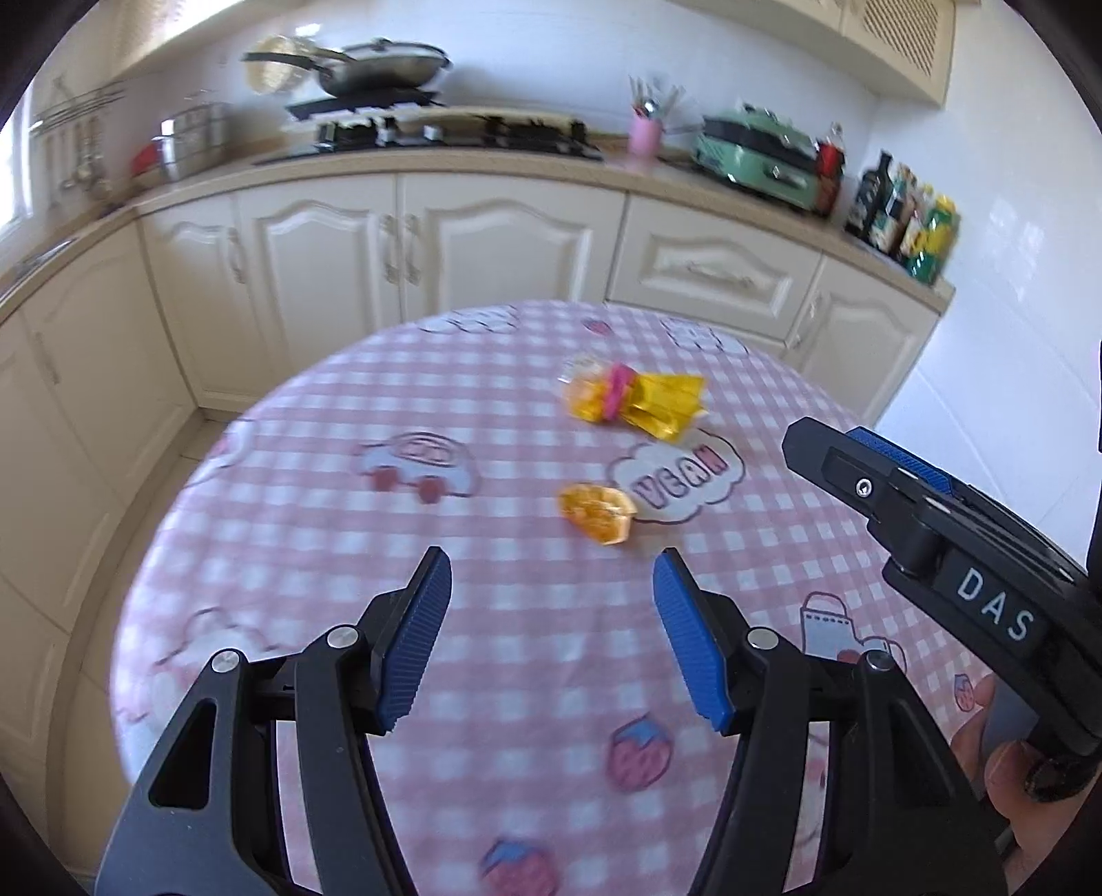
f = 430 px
The small crumpled orange wrapper near (598, 513), length end to end (cm)? Don't use digits.
Four centimetres.
Not the pixel distance, the real one: how far is the pink checked cloth near (290, 441) from the small crumpled orange wrapper near (598, 513) (cm)? Don't use digits.
Eighteen centimetres.
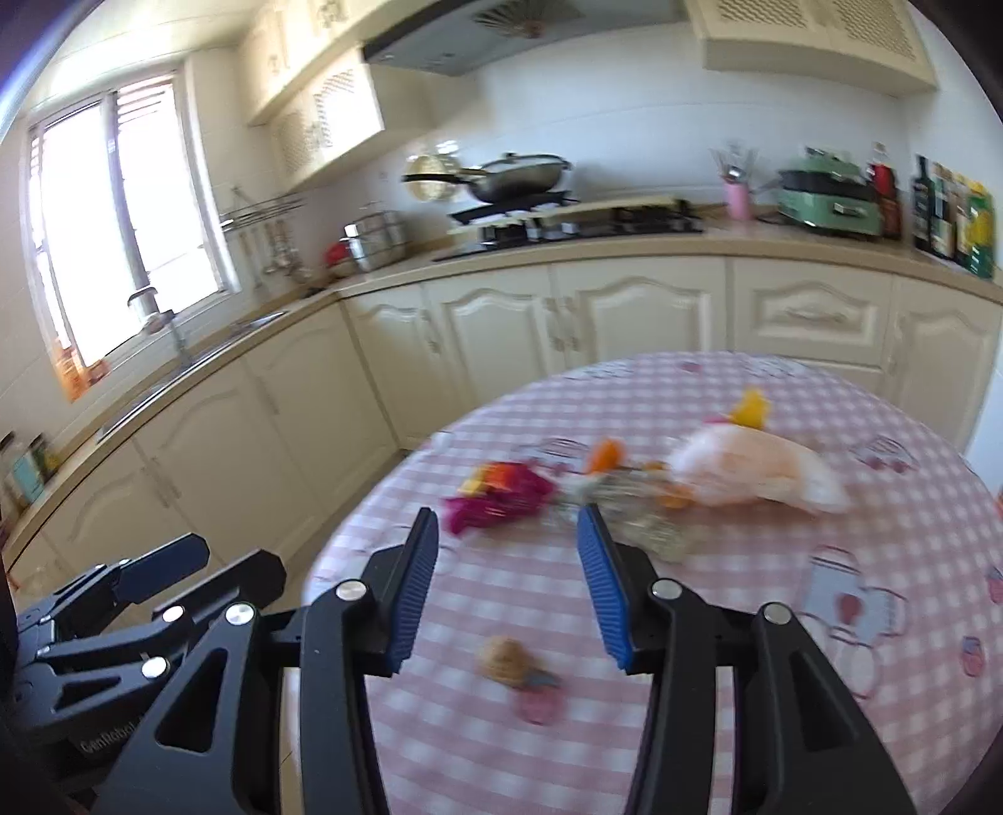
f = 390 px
The crumpled magenta wrapper near (502, 499), length end to end (cm)? Don't use digits.
Eight centimetres.
Not the pixel distance, the real one: how far is the crumpled pale plastic bag near (753, 470) from the small brown rounded scrap near (505, 656) (cm)? Don't use digits.
Seventeen centimetres.
